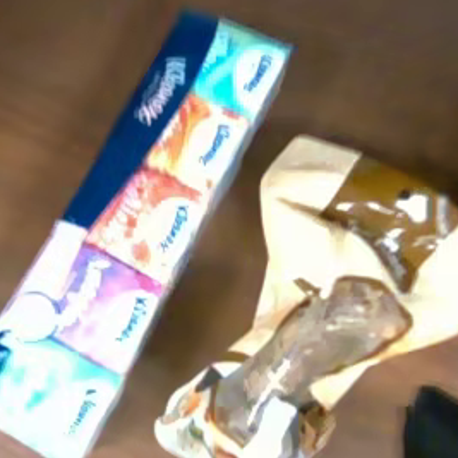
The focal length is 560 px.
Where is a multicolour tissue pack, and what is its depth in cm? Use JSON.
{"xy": [42, 385], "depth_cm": 28.7}
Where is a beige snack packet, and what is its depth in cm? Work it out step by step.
Pixel: (388, 273)
Opposite edges: (181, 456), (429, 188)
Size in the image = sqrt((429 - 181)^2 + (456 - 188)^2) = 365 px
Real size: about 20.0 cm
Depth = focal length * real size / size in the image = 560 * 20.0 / 365 = 30.7 cm
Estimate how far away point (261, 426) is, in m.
0.283
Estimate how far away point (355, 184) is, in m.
0.322
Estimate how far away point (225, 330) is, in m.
0.349
